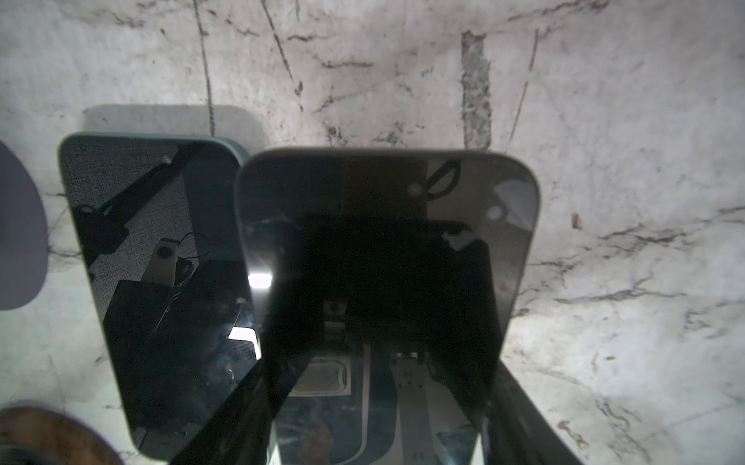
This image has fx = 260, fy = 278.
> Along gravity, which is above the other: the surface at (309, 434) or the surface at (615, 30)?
The surface at (309, 434)
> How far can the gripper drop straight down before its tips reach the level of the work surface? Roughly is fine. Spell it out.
Nineteen millimetres
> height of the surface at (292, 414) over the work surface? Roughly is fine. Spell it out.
Thirty-two millimetres
